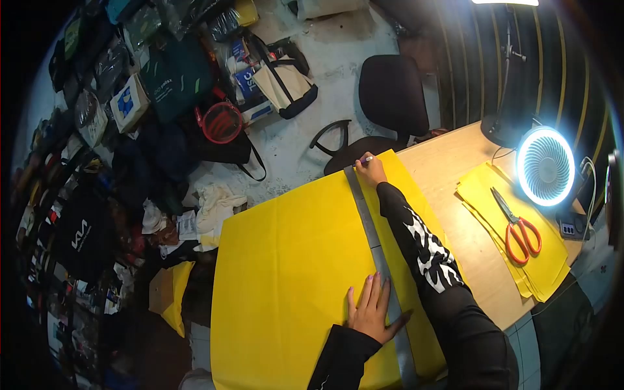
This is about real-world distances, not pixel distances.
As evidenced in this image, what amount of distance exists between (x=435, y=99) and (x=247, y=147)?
1.29 meters

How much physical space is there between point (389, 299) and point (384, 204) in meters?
0.22

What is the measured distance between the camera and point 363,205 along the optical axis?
0.52 metres

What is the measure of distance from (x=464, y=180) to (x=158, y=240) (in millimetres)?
1967

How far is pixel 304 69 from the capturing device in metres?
0.89

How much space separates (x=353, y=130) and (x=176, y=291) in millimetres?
1619

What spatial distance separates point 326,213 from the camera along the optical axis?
60.8 centimetres

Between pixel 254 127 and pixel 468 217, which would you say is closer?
pixel 468 217

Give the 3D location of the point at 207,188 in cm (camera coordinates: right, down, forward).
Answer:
(-80.9, -8.6, 131.9)

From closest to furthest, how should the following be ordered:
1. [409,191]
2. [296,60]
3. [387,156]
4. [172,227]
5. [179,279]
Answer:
[409,191] < [387,156] < [296,60] < [179,279] < [172,227]

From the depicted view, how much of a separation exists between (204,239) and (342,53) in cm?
155.9

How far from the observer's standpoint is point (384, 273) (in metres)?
0.38

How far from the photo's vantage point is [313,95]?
0.99 metres

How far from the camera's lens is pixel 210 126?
0.86m

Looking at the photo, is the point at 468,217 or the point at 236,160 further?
the point at 236,160

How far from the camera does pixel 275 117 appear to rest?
1103mm

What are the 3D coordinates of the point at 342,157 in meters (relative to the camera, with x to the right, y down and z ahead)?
(0.161, -0.264, 1.214)

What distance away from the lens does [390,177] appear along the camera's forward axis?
0.53 m

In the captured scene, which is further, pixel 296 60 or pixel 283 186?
pixel 283 186

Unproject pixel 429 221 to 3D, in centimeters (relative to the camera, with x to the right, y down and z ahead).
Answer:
(26.4, 5.0, 41.5)

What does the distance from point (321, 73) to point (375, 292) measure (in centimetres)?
106.5

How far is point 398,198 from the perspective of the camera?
16.34 inches

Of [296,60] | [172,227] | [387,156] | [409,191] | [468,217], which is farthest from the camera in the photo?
[172,227]
